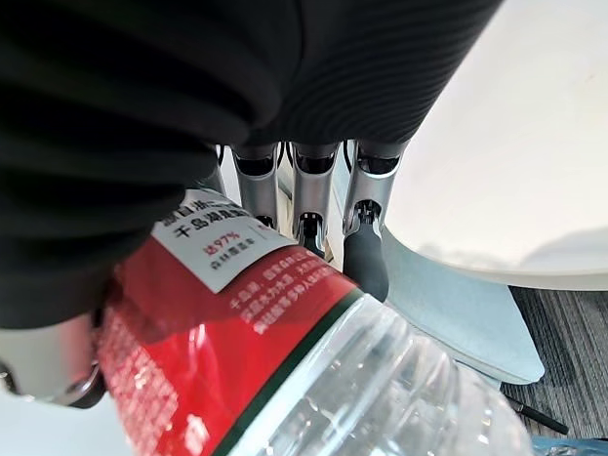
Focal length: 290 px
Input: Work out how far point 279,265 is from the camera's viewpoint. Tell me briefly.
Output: About 7.0 centimetres from the camera.
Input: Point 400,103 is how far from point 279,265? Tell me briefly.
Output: Just about 4.7 centimetres.
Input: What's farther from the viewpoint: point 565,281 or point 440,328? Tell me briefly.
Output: Point 440,328 is more distant.
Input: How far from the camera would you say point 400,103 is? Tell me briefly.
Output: Around 7.0 centimetres.
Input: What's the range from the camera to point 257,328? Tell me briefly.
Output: Its depth is about 6.0 centimetres.
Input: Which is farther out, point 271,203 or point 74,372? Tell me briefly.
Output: Point 271,203 is the more distant one.
